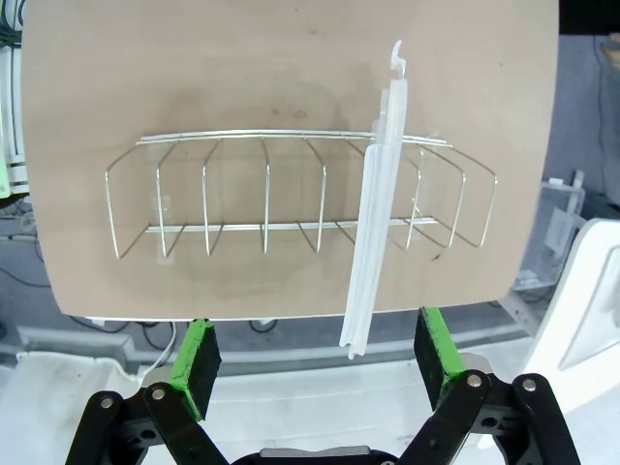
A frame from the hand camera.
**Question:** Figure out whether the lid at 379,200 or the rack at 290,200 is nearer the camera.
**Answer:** The closer one is the lid.

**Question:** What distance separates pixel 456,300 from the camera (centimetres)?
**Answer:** 43.6 centimetres or so.

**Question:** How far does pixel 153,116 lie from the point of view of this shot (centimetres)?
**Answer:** Maybe 28.5 centimetres.

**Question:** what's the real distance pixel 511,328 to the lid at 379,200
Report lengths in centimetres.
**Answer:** Approximately 201.1 centimetres.

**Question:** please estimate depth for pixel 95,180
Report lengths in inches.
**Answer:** Looks like 11.7 inches.

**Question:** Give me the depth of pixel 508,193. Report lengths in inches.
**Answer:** I'd estimate 15.0 inches.

